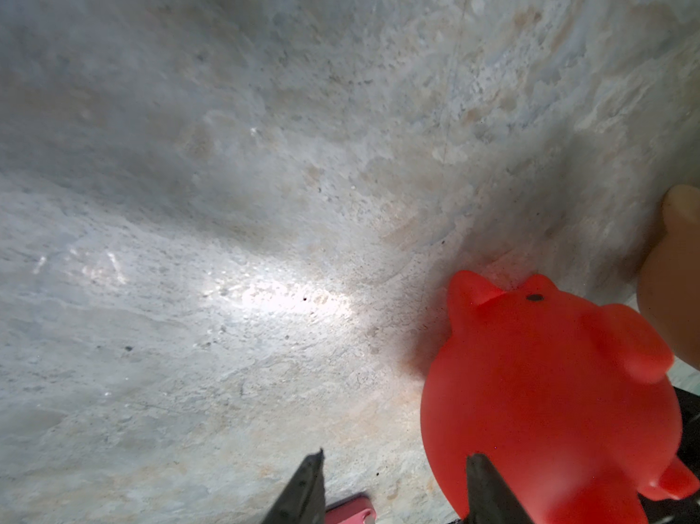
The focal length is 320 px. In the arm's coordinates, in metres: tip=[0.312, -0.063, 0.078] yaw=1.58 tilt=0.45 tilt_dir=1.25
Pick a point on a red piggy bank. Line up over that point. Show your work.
Red piggy bank: pixel (549, 393)
Where the gripper would land: (332, 321)
Gap right in the image ≈ 0.062 m
Gap up in the image ≈ -0.001 m
Image right, in the arm's axes = (cos(yaw), sin(yaw)) = (cos(1.58), sin(1.58)) = (-0.009, 1.000)
Image up, in the arm's axes = (-sin(yaw), cos(yaw)) = (-1.000, -0.009)
Move = gap right * image right + gap up * image up = 0.062 * (-0.009, 1.000) + (-0.001) * (-1.000, -0.009) = (0.000, 0.062) m
Target = tip + move = (0.312, -0.063) + (0.000, 0.062) = (0.312, -0.001) m
Length of the move = sqrt(0.000^2 + 0.062^2) = 0.062 m
Lined up already (within 0.02 m)? 0.062 >= 0.02, so no
